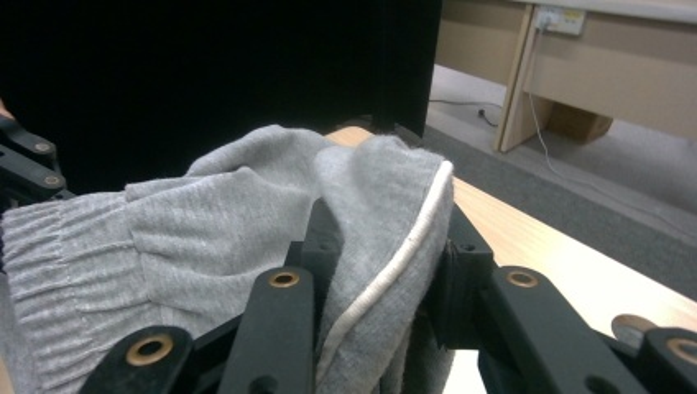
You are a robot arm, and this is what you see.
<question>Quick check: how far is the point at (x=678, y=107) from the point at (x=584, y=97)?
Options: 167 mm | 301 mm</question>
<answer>301 mm</answer>
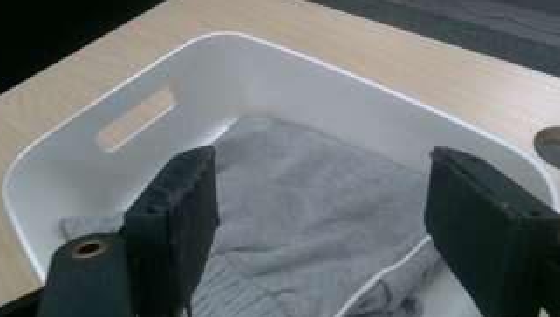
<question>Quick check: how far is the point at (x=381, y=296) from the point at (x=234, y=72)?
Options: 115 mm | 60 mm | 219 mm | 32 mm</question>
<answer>219 mm</answer>
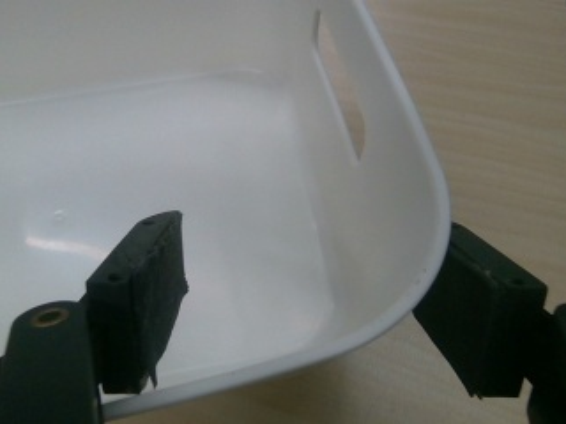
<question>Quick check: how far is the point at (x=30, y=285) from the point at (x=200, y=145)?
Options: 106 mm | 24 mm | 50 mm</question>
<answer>106 mm</answer>
